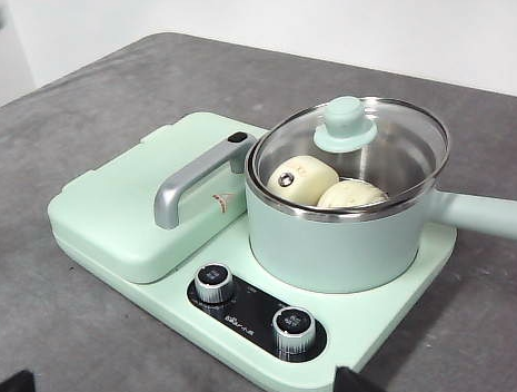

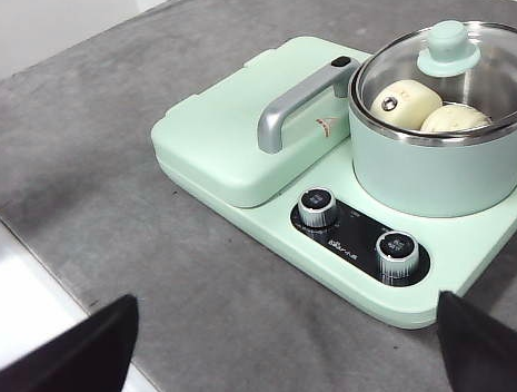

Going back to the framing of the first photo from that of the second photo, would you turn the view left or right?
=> right
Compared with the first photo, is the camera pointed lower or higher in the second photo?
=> lower
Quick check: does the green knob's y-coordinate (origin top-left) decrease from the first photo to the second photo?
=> yes
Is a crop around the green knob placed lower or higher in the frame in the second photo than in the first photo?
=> higher
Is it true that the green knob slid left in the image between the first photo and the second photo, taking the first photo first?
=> no
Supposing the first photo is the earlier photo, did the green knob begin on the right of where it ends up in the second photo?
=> no
